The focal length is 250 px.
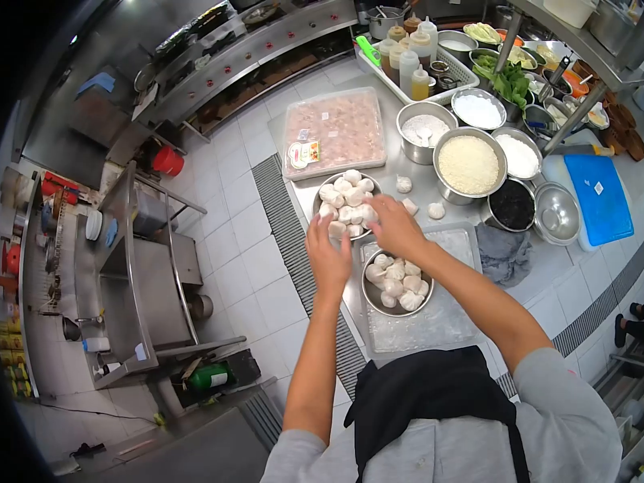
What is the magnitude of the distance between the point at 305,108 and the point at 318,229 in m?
0.455

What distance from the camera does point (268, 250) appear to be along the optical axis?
5.013 ft

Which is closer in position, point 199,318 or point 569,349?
point 569,349

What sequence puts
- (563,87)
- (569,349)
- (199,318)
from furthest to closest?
1. (199,318)
2. (569,349)
3. (563,87)

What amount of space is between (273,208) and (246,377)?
1077 mm

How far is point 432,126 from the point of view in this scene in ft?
1.822

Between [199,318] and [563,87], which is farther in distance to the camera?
[199,318]

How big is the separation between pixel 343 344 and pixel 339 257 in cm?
43.9

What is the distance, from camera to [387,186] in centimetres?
62.1

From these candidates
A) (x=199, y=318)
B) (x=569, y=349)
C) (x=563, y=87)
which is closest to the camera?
(x=563, y=87)

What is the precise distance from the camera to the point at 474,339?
1.630 ft

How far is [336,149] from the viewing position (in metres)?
0.644

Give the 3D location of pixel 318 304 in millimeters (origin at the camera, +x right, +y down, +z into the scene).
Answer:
(-7, 111, 430)

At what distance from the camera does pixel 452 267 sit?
0.354 m

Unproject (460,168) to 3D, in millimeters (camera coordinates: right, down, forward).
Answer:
(287, -162, 452)

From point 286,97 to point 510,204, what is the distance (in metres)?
1.757

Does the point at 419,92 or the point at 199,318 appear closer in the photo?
the point at 419,92

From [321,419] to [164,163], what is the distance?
230.4 cm

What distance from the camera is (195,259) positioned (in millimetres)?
1651

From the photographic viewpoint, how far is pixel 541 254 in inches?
17.43

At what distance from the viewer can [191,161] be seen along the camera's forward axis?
194.4cm

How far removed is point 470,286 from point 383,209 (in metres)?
0.209

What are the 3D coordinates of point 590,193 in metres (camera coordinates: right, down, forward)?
(0.729, -0.159, 0.363)
